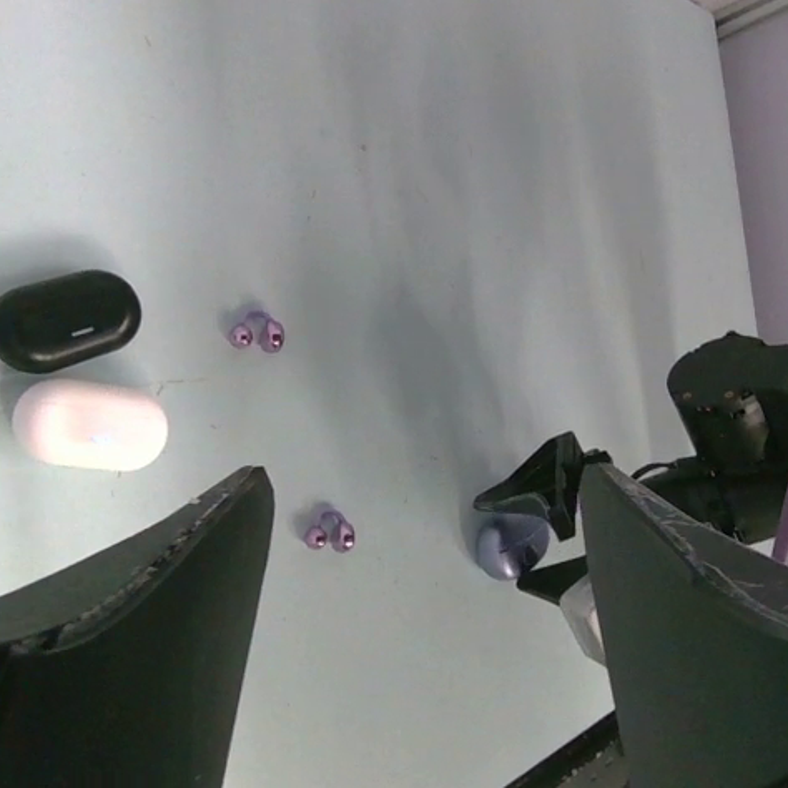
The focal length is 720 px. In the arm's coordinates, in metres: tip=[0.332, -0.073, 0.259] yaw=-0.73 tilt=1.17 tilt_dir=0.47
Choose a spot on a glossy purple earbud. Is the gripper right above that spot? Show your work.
Glossy purple earbud: at (346, 537)
Where the gripper would land: (80, 494)
Error right in the image ~ 0.148 m
Error up in the image ~ -0.024 m
Image right, in the arm's axes = (cos(yaw), sin(yaw)) = (cos(-0.73), sin(-0.73)) = (0.745, -0.667)
Image up, in the arm's axes = (-sin(yaw), cos(yaw)) = (0.667, 0.745)
Move = error right * image right + error up * image up = 0.148 * (0.745, -0.667) + (-0.024) * (0.667, 0.745) = (0.094, -0.117) m
New position = tip + move = (0.332, -0.073) + (0.094, -0.117) = (0.426, -0.190) m
Distance to move = sqrt(0.094**2 + (-0.117)**2) = 0.150 m
Lined up (within 0.02 m)? 0.150 >= 0.02, so no
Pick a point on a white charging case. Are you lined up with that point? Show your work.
White charging case: at (92, 426)
Where the gripper would land: (80, 494)
Error right in the image ~ -0.004 m
Error up in the image ~ 0.030 m
Image right, in the arm's axes = (cos(yaw), sin(yaw)) = (cos(-0.73), sin(-0.73)) = (0.745, -0.667)
Image up, in the arm's axes = (-sin(yaw), cos(yaw)) = (0.667, 0.745)
Move = error right * image right + error up * image up = -0.004 * (0.745, -0.667) + 0.030 * (0.667, 0.745) = (0.017, 0.025) m
New position = tip + move = (0.332, -0.073) + (0.017, 0.025) = (0.349, -0.048) m
Distance to move = sqrt(0.017**2 + 0.025**2) = 0.030 m
Lined up (within 0.02 m)? 0.030 >= 0.02, so no
